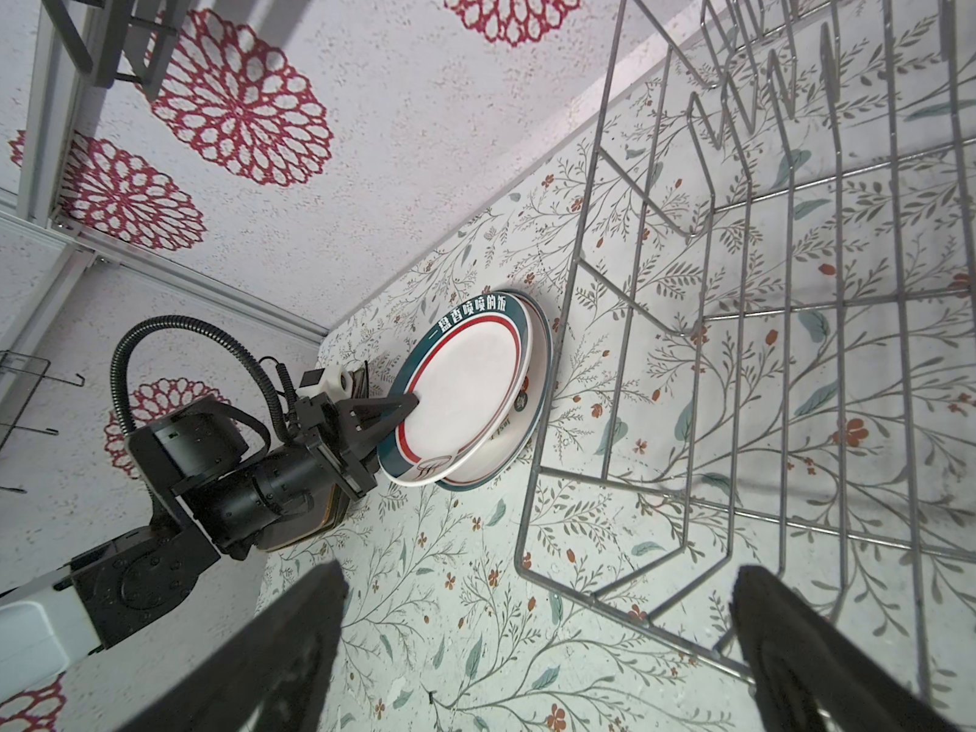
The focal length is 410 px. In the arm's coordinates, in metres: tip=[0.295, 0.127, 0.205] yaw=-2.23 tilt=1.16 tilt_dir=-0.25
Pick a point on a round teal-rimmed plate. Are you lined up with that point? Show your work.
Round teal-rimmed plate: at (466, 364)
Spot straight below the gripper: (780, 601)
Error right in the picture ≈ -0.238 m
Error up in the picture ≈ 0.211 m
Picture right, in the arm's axes = (cos(yaw), sin(yaw)) = (cos(-2.23), sin(-2.23)) = (-0.612, -0.790)
Picture up, in the arm's axes = (-sin(yaw), cos(yaw)) = (0.790, -0.612)
Move = error right × picture right + error up × picture up = -0.238 × (-0.612, -0.790) + 0.211 × (0.790, -0.612) = (0.312, 0.059) m
Goal = tip + move = (0.295, 0.127) + (0.312, 0.059) = (0.607, 0.186) m
Distance to move = √(0.312² + 0.059²) = 0.318 m
Lined up (within 0.02 m)? 0.318 ≥ 0.02, so no
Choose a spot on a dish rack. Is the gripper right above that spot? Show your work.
Dish rack: at (804, 72)
Spot straight below the gripper: (780, 601)
Error right in the picture ≈ 0.114 m
Error up in the picture ≈ 0.334 m
Picture right, in the arm's axes = (cos(yaw), sin(yaw)) = (cos(-2.23), sin(-2.23)) = (-0.612, -0.790)
Picture up, in the arm's axes = (-sin(yaw), cos(yaw)) = (0.790, -0.612)
Move = error right × picture right + error up × picture up = 0.114 × (-0.612, -0.790) + 0.334 × (0.790, -0.612) = (0.194, -0.294) m
Goal = tip + move = (0.295, 0.127) + (0.194, -0.294) = (0.489, -0.167) m
Distance to move = √(0.194² + (-0.294)²) = 0.352 m
Lined up (within 0.02 m)? 0.352 ≥ 0.02, so no
